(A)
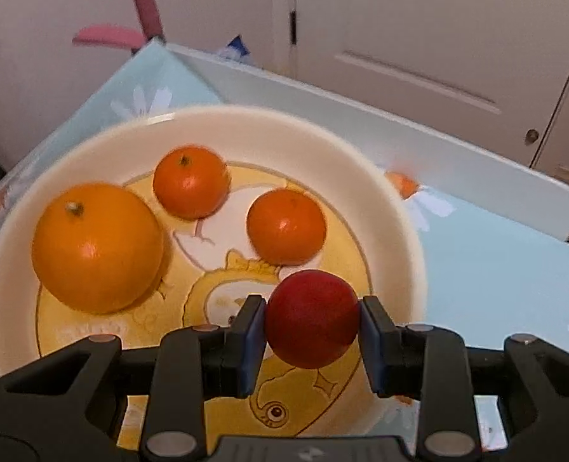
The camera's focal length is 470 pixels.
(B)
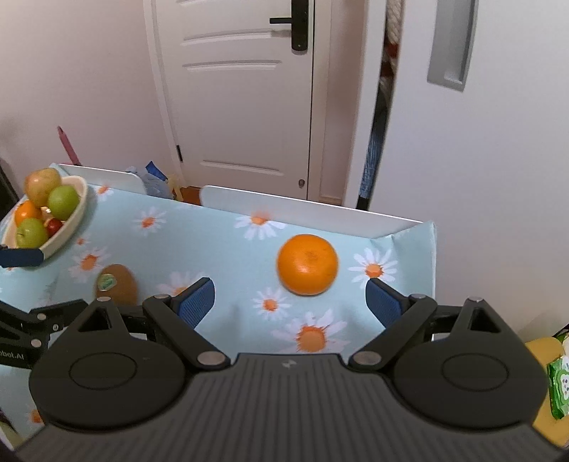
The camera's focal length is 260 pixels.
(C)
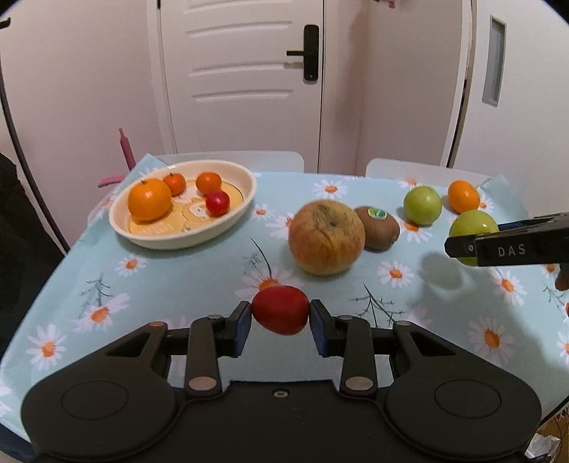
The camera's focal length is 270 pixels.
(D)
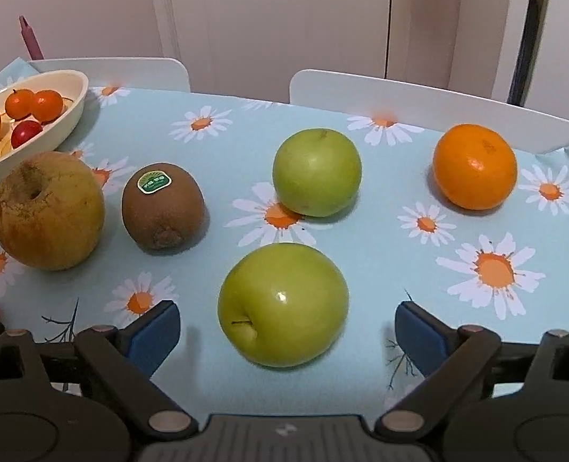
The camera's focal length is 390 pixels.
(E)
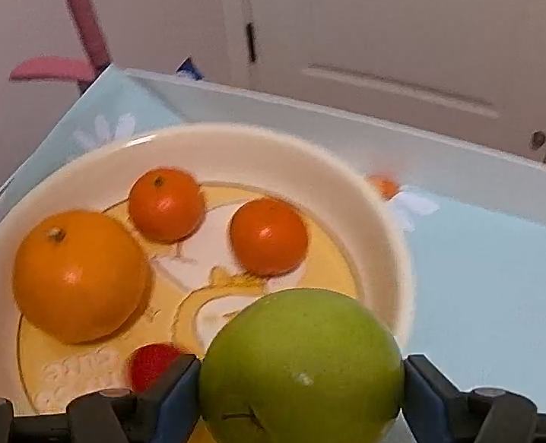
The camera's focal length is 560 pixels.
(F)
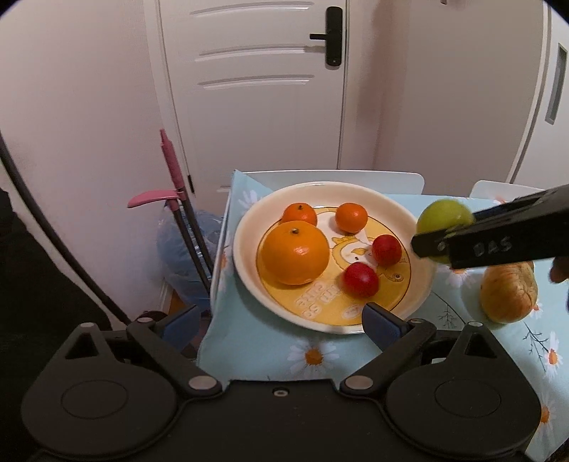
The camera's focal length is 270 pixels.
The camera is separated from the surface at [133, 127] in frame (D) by 13.1 in.
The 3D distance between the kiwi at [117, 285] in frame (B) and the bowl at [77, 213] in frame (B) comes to 6.7 in.
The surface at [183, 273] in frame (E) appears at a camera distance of 10.7 in.
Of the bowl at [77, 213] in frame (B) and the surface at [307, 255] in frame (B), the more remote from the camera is the bowl at [77, 213] in frame (B).
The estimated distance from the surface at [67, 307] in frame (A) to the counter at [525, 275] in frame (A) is 9.1 in.
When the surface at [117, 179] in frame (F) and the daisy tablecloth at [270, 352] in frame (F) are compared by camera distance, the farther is the surface at [117, 179] in frame (F).
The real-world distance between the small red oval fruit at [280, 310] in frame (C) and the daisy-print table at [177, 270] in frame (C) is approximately 6.5 in.
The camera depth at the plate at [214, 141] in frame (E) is 11.7 in.
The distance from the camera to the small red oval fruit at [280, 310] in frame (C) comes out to 5.5 in.
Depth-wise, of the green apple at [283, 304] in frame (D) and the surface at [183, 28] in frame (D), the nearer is the green apple at [283, 304] in frame (D).
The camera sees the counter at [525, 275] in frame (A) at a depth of 8.7 in.
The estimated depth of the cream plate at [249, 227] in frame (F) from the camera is 10.8 in.
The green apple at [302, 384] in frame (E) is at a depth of 4.5 in.
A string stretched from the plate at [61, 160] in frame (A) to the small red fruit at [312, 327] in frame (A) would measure 6.8 in.
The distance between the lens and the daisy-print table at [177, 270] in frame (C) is 10.4 in.
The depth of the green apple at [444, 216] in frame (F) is 6.8 in.
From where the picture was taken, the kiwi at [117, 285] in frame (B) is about 8.3 in away.
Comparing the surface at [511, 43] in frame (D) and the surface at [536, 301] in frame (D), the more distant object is the surface at [511, 43] in frame (D).
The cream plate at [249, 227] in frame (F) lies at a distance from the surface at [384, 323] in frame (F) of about 7.4 in.
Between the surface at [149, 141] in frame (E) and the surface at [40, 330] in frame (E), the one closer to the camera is the surface at [40, 330] in frame (E).
